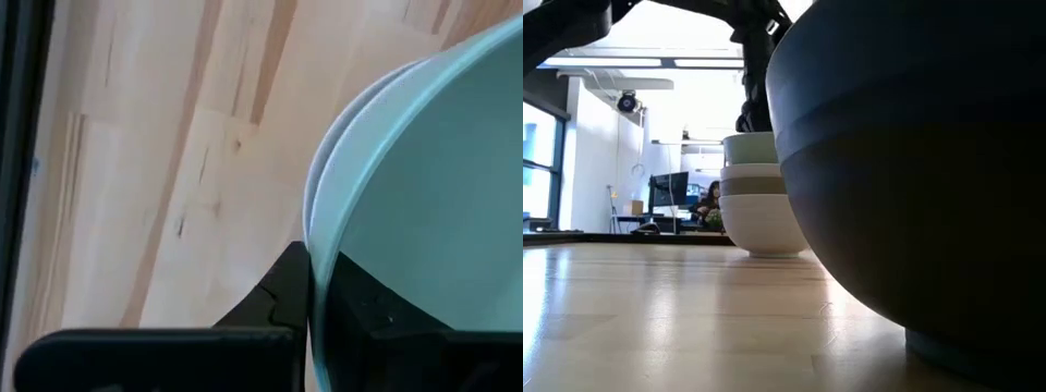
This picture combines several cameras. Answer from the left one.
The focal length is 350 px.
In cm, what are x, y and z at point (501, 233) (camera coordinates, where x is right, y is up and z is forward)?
(8.5, -1.3, 11.9)

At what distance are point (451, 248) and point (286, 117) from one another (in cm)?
13.7

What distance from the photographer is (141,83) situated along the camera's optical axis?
8.87 inches

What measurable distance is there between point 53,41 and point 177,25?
0.075 meters

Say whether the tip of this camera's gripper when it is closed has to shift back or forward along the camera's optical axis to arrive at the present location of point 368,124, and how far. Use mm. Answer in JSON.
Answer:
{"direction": "back", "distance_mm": 19}

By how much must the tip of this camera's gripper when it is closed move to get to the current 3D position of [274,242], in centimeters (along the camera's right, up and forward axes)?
(-0.7, -1.3, 14.3)

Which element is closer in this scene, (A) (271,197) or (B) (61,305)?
(A) (271,197)

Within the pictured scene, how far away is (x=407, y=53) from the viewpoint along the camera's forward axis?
0.699 feet

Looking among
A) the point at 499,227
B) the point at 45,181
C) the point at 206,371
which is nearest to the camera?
the point at 206,371

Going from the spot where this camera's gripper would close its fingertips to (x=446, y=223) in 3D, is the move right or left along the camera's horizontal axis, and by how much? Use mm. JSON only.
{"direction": "right", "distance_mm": 45}

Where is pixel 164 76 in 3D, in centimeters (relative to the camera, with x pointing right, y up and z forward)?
(-6.0, 7.5, 22.4)

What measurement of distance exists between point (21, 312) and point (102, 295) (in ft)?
0.210

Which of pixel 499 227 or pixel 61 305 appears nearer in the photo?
pixel 499 227

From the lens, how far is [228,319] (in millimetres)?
62

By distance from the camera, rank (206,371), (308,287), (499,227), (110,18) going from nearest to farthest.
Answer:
(206,371), (308,287), (499,227), (110,18)

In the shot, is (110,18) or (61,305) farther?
(61,305)

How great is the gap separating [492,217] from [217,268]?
18.6 cm

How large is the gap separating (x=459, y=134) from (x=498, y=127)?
0.045 ft

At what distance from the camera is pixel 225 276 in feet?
0.850

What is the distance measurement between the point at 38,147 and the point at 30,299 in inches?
4.53

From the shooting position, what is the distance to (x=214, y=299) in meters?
0.265

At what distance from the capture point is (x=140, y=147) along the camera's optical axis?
23.6cm

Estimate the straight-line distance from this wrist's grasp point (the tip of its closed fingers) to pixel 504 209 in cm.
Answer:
6.9

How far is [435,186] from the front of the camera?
4.27 inches

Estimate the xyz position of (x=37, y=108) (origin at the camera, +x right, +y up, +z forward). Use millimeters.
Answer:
(-141, 55, 230)

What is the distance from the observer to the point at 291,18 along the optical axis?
212mm

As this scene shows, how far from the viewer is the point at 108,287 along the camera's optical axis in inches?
10.43
